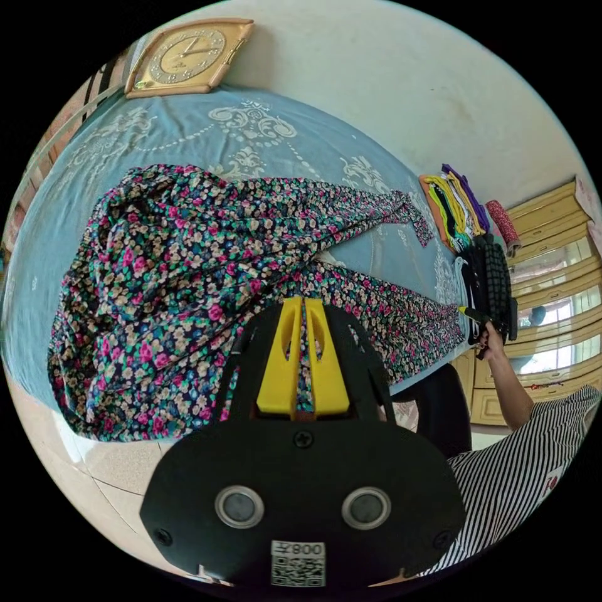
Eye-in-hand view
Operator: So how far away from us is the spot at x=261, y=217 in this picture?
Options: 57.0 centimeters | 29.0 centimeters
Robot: 29.0 centimeters
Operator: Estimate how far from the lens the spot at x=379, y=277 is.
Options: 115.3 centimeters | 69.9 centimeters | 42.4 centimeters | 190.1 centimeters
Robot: 42.4 centimeters
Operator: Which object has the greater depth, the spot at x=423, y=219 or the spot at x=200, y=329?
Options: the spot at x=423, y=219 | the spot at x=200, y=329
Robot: the spot at x=423, y=219
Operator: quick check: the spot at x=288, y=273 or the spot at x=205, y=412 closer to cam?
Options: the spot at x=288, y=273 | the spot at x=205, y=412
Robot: the spot at x=205, y=412
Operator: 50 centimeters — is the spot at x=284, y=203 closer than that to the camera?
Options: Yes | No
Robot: Yes
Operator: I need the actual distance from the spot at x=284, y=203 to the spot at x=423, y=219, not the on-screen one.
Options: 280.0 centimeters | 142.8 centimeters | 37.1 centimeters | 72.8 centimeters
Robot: 72.8 centimeters
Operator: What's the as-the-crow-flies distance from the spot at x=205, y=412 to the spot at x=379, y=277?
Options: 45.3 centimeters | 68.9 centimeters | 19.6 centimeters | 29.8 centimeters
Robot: 45.3 centimeters
